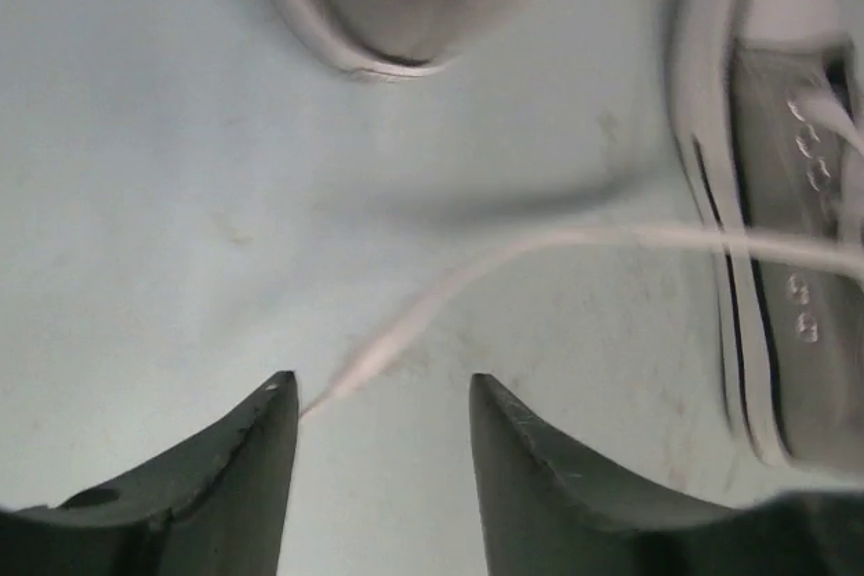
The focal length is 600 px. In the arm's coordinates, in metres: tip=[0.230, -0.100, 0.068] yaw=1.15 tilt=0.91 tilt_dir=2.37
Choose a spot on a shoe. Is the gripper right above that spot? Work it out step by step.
Shoe: pixel (790, 174)
Going straight down, the gripper lands at: (308, 356)
Error right in the image ≈ 0.197 m
Error up in the image ≈ 0.073 m
Image right, in the arm's axes = (cos(yaw), sin(yaw)) = (cos(1.15), sin(1.15)) = (0.408, 0.913)
Image up, in the arm's axes = (-sin(yaw), cos(yaw)) = (-0.913, 0.408)
Move = error right · image right + error up · image up = 0.197 · (0.408, 0.913) + 0.073 · (-0.913, 0.408) = (0.014, 0.210) m
Target = tip + move = (0.230, -0.100) + (0.014, 0.210) = (0.244, 0.110) m
Length of the move = √(0.014² + 0.210²) = 0.210 m
Lined up (within 0.02 m)? 0.210 ≥ 0.02, so no
